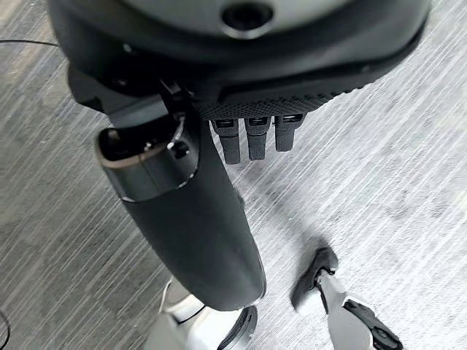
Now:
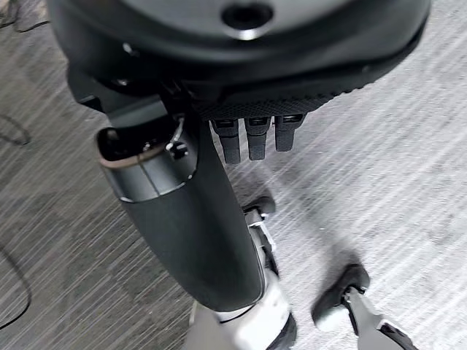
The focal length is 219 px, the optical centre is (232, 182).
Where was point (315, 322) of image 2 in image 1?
[295, 307]
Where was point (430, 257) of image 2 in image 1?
[391, 232]
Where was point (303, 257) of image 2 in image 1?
[277, 248]
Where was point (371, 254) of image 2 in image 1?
[338, 237]
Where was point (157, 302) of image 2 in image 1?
[141, 314]
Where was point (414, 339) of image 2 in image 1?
[388, 309]
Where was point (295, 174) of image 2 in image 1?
[258, 171]
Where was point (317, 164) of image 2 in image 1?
[277, 159]
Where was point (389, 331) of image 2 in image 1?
[351, 307]
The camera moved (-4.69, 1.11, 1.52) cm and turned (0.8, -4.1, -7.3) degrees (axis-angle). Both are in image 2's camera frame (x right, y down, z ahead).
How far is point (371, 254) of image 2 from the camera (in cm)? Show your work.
Same point in image 1: (338, 237)
Lens distortion: small
Without the rotation = (338, 237) rotated by (-0.8, 4.1, 7.3) degrees = (350, 257)
Disparity in x = 350 - 371 = -21 px
Pixels from centre = 350 - 232 = 118 px
Depth = (focal length · move right - pixels from centre · move ahead) / disparity = (219 · (-4.69) - 118 · 1.52) / (-21) = (-1027.11 - 179.36) / (-21) = -1206.47 / (-21) = 57.5 cm
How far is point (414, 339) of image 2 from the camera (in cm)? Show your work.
Same point in image 1: (388, 309)
Lens distortion: too large to triangulate
Depth ≈ 56.8 cm
